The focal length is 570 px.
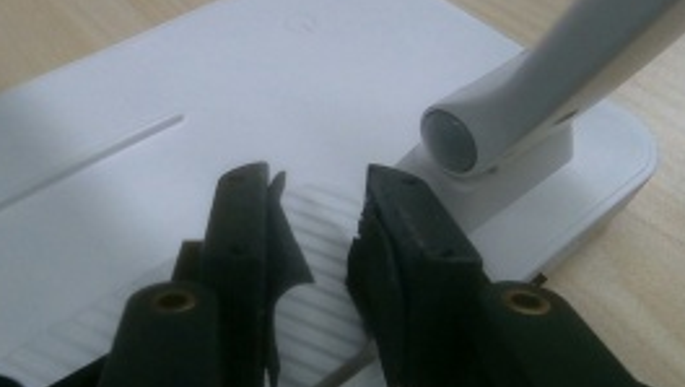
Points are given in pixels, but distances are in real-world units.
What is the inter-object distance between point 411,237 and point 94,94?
0.349 feet

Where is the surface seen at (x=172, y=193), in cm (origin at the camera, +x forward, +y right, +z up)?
(12.9, -4.0, 0.0)

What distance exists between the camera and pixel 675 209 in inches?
6.34

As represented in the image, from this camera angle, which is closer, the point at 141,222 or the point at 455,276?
the point at 455,276

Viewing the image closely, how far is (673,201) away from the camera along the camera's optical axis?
6.40 inches

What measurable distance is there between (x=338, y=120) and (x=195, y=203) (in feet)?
0.143

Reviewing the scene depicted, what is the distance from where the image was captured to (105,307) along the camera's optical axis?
0.356 ft

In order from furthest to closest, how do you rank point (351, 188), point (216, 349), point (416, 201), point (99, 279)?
point (351, 188) > point (99, 279) > point (416, 201) > point (216, 349)

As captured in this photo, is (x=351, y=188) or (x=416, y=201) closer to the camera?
(x=416, y=201)

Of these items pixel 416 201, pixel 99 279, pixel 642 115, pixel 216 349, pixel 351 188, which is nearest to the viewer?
pixel 216 349

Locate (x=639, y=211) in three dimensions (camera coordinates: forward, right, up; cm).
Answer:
(15.9, 7.7, -0.5)

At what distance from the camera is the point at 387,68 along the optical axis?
0.160m

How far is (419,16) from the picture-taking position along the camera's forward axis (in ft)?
0.578

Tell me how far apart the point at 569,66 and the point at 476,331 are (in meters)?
0.039

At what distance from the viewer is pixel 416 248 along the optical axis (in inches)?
3.00

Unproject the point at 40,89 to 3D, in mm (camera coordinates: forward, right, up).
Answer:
(145, -83, 29)

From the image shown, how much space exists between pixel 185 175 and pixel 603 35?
0.092m

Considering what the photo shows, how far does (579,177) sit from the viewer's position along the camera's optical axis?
0.451ft

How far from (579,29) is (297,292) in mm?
61

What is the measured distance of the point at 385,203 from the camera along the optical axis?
0.287ft

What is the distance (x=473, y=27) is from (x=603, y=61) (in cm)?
10.1

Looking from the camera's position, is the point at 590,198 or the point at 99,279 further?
the point at 590,198

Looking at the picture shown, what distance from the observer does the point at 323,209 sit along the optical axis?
0.407ft
